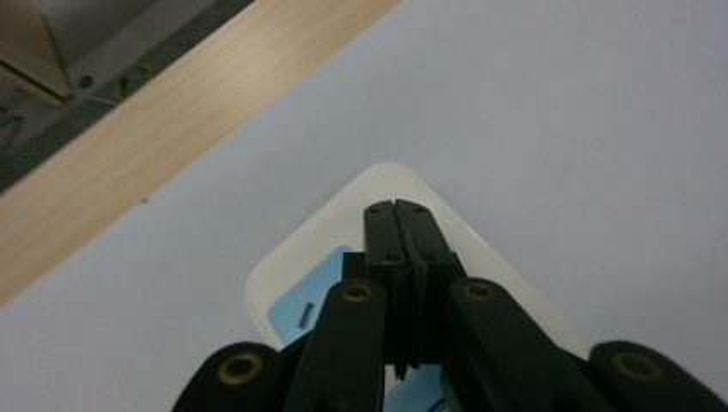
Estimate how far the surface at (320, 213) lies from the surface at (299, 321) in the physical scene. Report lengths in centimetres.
4 centimetres
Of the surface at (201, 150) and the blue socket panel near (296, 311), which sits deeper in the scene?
The surface at (201, 150)
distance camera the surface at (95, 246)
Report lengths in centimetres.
19 centimetres
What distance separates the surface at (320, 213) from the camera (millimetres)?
127 millimetres
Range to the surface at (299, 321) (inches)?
5 inches
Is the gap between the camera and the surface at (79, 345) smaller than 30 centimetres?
Yes
